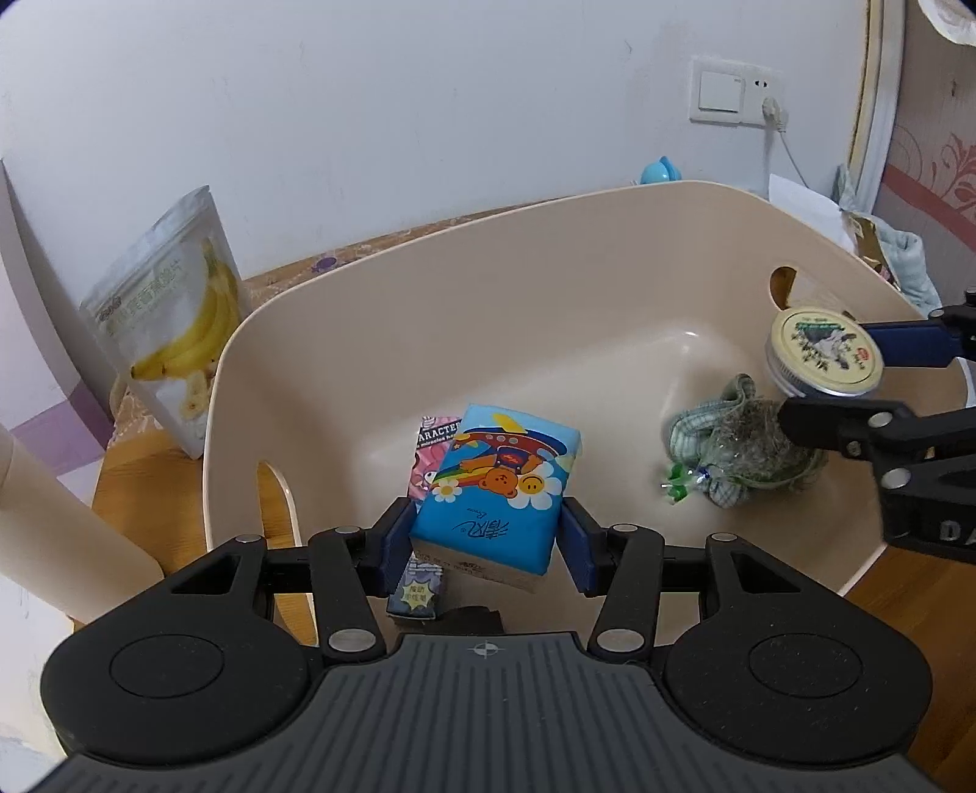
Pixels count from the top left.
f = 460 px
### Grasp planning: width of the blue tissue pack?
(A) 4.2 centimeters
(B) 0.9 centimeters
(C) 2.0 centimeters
(A)

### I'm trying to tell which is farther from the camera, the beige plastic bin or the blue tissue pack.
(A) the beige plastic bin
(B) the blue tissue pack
(A)

